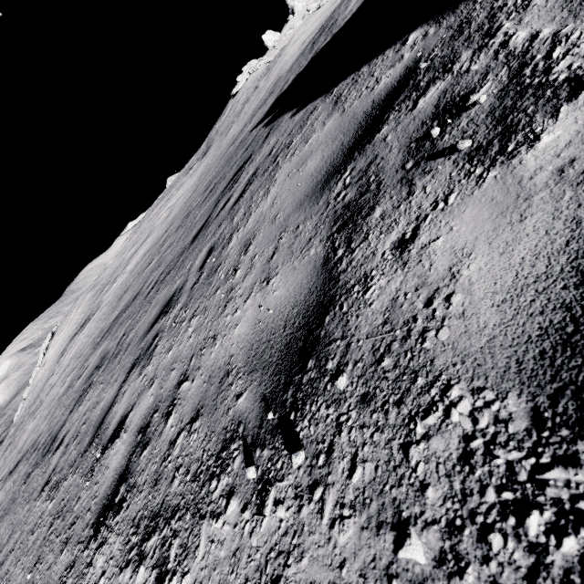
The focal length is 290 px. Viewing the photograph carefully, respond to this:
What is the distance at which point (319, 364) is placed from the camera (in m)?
1.26

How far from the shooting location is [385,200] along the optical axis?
58.8 inches

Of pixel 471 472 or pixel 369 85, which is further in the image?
pixel 369 85

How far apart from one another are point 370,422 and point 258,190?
3.42 meters

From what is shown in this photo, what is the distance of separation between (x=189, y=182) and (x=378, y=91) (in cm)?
2500

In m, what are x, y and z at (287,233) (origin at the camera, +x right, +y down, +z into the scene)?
(-0.03, -0.46, 2.28)

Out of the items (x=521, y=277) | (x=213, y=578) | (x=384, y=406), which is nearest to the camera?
(x=521, y=277)

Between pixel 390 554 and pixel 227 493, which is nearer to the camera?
pixel 390 554

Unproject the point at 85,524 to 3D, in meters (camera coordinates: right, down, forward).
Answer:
(-1.79, 2.01, 2.53)

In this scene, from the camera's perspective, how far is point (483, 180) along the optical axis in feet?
3.54

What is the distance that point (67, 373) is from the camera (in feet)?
42.9

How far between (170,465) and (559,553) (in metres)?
1.94

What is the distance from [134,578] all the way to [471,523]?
5.96 ft

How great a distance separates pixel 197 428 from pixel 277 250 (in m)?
1.34

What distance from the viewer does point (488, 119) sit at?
3.99 ft

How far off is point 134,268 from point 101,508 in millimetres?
16139

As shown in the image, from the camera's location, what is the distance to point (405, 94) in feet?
6.28

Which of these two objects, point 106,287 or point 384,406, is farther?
point 106,287

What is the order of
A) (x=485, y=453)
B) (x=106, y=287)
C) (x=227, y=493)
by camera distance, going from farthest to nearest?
(x=106, y=287) > (x=227, y=493) > (x=485, y=453)

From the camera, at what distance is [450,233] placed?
1.08 meters

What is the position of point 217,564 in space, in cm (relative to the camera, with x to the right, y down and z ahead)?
(-29, 107, 114)

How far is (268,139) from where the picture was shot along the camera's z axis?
604 centimetres

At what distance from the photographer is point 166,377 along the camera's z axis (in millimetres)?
2834
